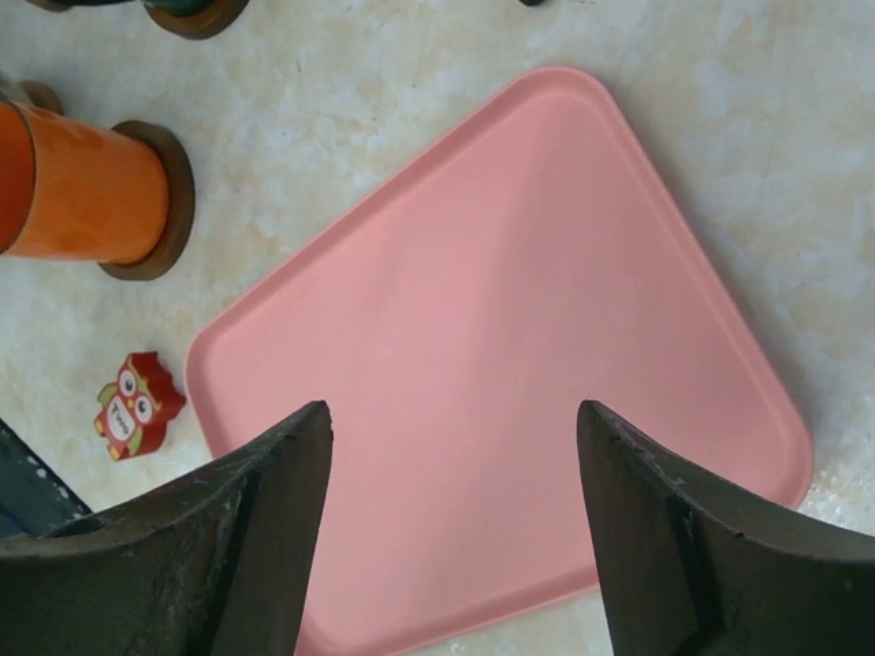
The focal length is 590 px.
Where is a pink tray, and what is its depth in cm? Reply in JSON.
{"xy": [506, 294], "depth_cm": 28.9}
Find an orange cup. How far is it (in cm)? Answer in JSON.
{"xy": [60, 183], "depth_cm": 32.0}
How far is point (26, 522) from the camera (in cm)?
48.6
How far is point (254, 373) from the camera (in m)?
0.367
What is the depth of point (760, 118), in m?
0.238
